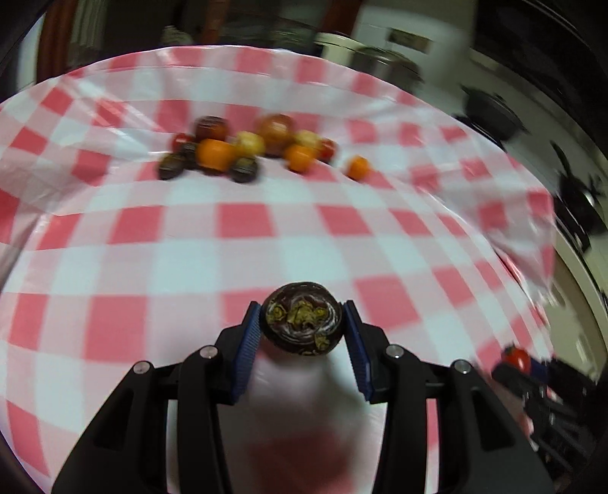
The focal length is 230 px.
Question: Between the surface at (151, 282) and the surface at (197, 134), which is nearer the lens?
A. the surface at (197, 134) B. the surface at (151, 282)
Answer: B. the surface at (151, 282)

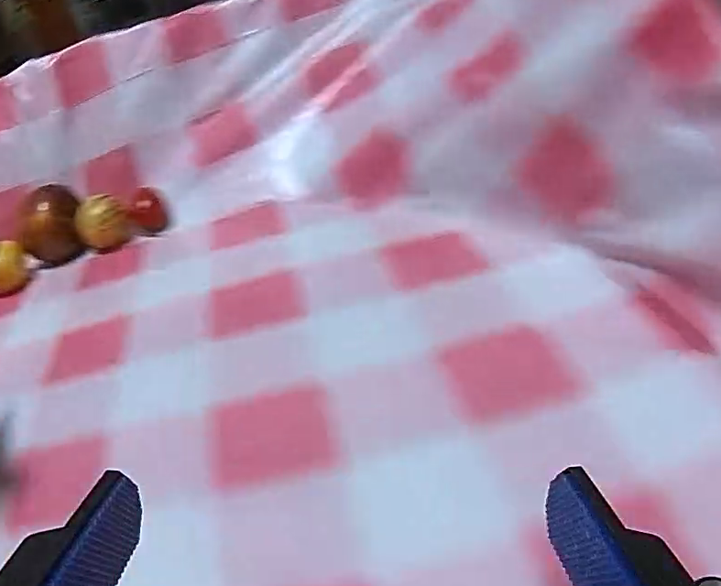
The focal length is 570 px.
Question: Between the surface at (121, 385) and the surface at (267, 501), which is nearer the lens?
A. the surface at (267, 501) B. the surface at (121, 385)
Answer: A. the surface at (267, 501)

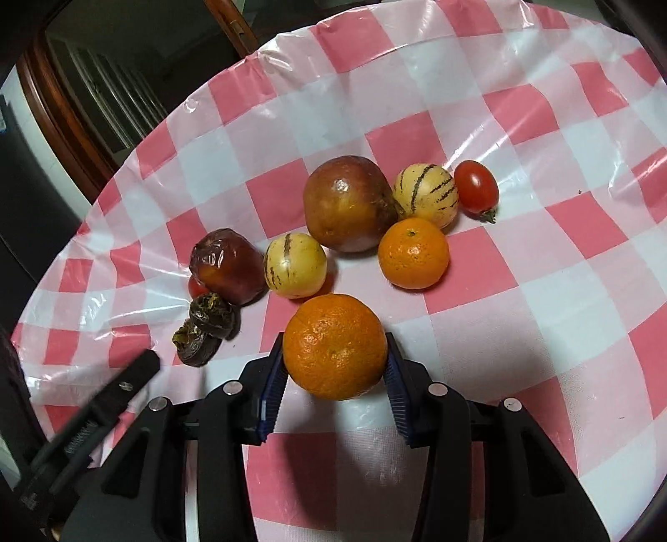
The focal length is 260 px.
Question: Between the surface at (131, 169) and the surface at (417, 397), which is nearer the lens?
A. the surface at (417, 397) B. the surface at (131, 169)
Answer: A. the surface at (417, 397)

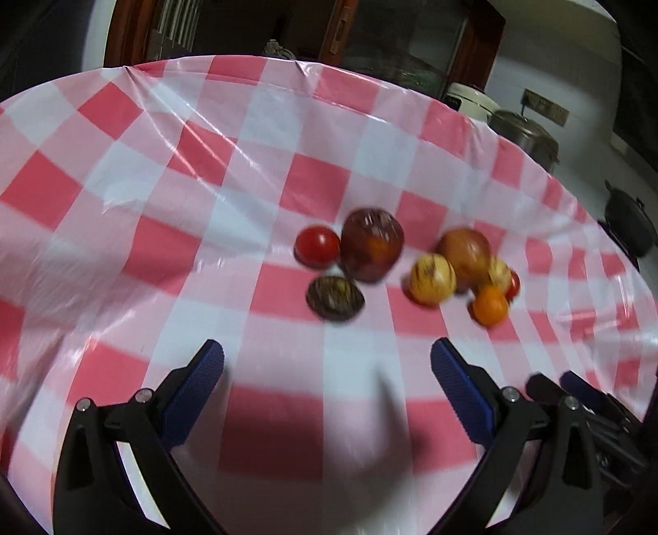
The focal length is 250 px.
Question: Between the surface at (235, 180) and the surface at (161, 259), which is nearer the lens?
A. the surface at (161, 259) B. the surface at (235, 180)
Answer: A. the surface at (161, 259)

